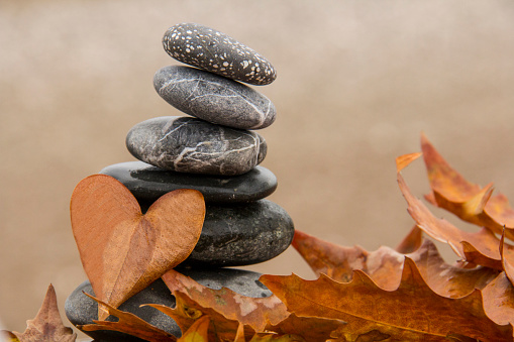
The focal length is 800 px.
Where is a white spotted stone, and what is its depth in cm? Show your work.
Pixel: (214, 98)
Endpoints: (153, 78), (275, 117)
Apparent size = sqrt((275 - 153)^2 + (117 - 78)^2) = 128 px
Real size: about 5.2 cm
Depth = focal length * real size / apparent size = 800 * 5.2 / 128 = 32.5 cm
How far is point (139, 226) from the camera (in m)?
0.299
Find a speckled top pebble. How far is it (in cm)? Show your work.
Pixel: (217, 53)
Endpoints: (165, 33), (276, 77)
Apparent size = sqrt((276 - 165)^2 + (77 - 33)^2) = 119 px
Real size: about 4.7 cm
Depth = focal length * real size / apparent size = 800 * 4.7 / 119 = 31.6 cm
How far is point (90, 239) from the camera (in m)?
0.301
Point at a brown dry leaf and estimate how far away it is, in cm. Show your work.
Pixel: (391, 265)
Endpoints: (294, 245), (494, 277)
Apparent size = sqrt((494 - 294)^2 + (277 - 245)^2) = 203 px
Real size: about 8.8 cm
Depth = focal length * real size / apparent size = 800 * 8.8 / 203 = 34.7 cm
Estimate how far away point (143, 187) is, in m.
0.333
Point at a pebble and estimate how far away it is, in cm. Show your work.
Pixel: (205, 184)
Endpoints: (100, 172), (276, 188)
Apparent size = sqrt((276 - 100)^2 + (188 - 172)^2) = 177 px
Real size: about 7.4 cm
Depth = focal length * real size / apparent size = 800 * 7.4 / 177 = 33.4 cm
